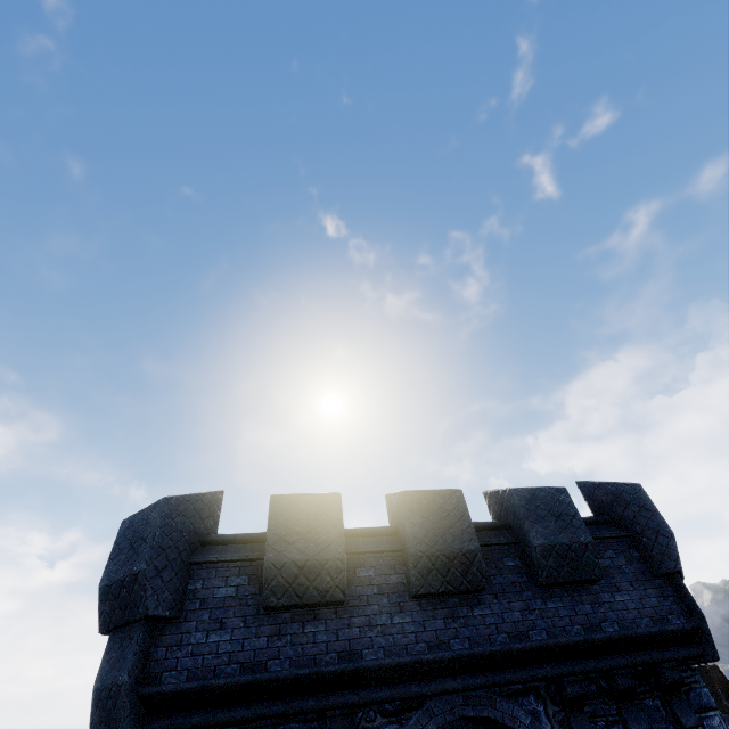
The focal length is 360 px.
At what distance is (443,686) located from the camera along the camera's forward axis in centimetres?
580

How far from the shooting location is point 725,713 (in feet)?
106

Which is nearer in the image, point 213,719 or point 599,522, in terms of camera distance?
point 213,719

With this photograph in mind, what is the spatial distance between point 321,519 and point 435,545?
85.1 inches

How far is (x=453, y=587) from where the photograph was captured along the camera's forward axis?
21.4ft

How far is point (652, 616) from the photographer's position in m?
6.96

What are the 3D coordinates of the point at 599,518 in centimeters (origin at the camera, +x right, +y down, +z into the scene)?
(534, 351, 828)

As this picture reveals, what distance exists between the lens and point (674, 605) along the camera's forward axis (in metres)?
7.18

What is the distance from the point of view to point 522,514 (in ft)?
24.6

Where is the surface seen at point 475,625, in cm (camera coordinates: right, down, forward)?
(195, 459, 640)

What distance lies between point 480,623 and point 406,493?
8.14 ft

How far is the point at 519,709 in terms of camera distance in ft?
19.7

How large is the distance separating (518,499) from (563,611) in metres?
2.02

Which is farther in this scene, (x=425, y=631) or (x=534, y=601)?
(x=534, y=601)

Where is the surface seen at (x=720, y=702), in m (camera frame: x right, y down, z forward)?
(32.17, 30.52, 32.94)

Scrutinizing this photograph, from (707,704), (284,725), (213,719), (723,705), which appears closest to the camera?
(213,719)

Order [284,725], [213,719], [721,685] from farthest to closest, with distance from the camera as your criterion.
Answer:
[721,685] → [284,725] → [213,719]

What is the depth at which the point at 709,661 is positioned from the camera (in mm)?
6676

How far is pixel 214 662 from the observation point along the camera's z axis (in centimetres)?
552

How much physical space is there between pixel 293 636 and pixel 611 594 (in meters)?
6.12

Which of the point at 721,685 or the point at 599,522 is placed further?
the point at 721,685

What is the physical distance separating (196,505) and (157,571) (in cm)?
128

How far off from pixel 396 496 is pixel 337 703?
11.0 ft
